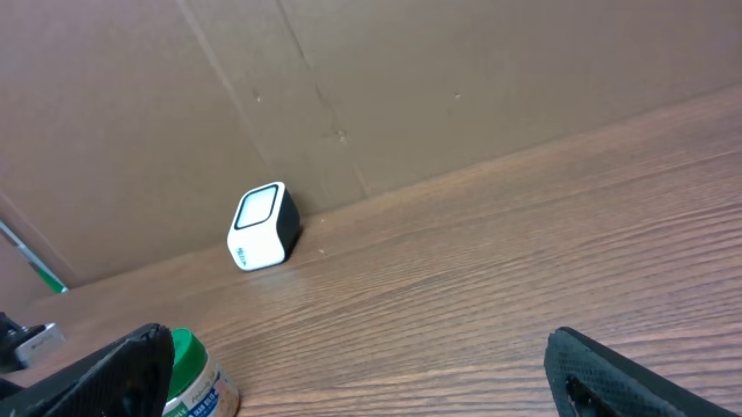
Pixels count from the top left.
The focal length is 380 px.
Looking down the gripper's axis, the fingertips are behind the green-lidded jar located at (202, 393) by 0.145 metres.
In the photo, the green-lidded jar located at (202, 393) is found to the left of the gripper.
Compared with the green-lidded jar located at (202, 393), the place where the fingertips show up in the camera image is higher.
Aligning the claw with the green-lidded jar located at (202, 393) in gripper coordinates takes 0.139 metres to the left and 0.199 metres down.
